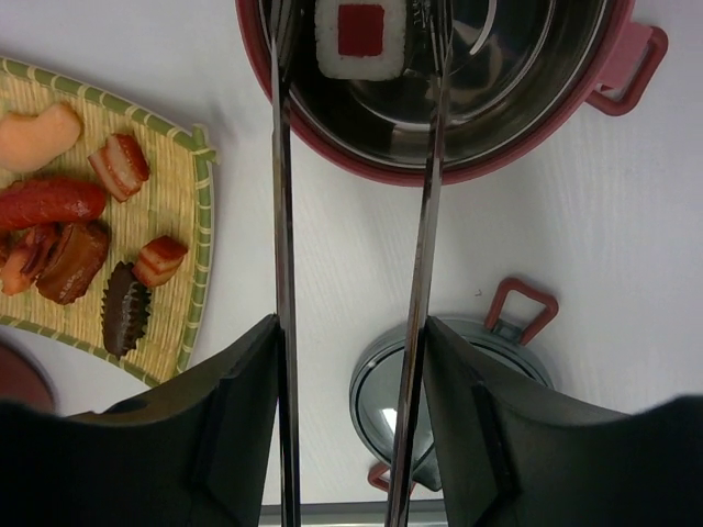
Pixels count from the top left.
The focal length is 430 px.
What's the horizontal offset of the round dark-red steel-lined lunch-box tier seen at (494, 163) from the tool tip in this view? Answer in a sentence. I need to move sideways to line up with the round dark-red steel-lined lunch-box tier seen at (494, 163), and the move is 2.3 inches right.
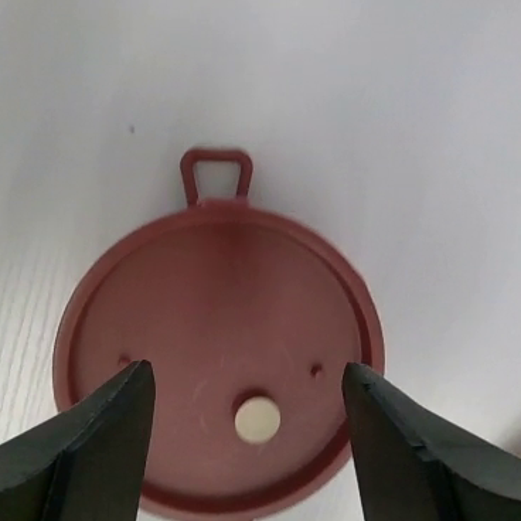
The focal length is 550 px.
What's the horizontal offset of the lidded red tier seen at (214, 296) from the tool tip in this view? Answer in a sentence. I need to move sideways to line up with the lidded red tier seen at (214, 296), and the move is 0.8 inches left.
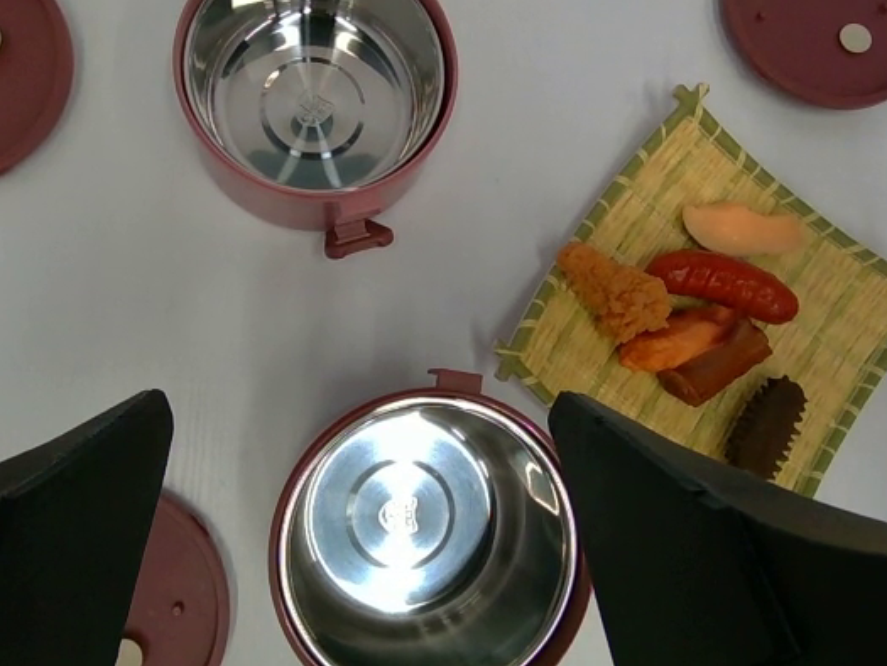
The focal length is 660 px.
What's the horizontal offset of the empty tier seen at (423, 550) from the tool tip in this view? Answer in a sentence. I need to move sideways to line up with the empty tier seen at (423, 550), and the move is 1.1 inches right.
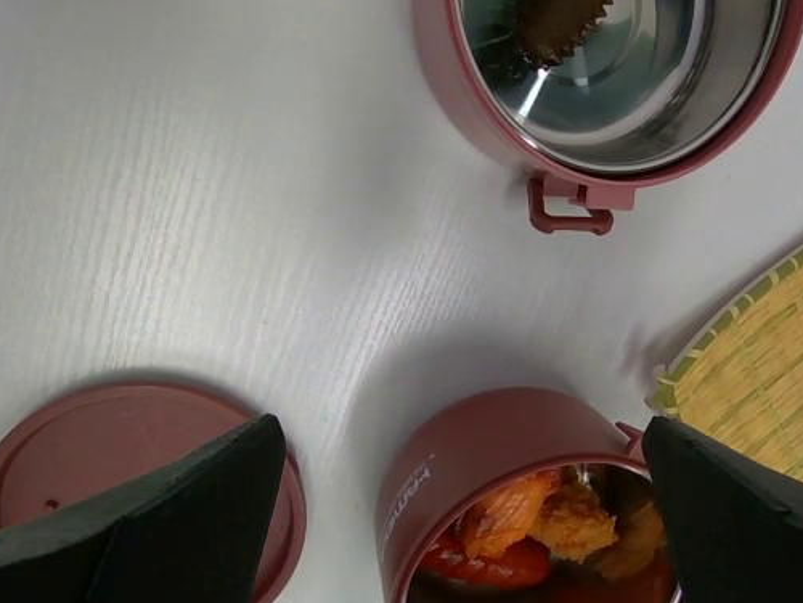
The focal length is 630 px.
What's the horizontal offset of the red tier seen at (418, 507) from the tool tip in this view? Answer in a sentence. I need to move sideways to line up with the red tier seen at (418, 507), and the move is 0.9 inches left.
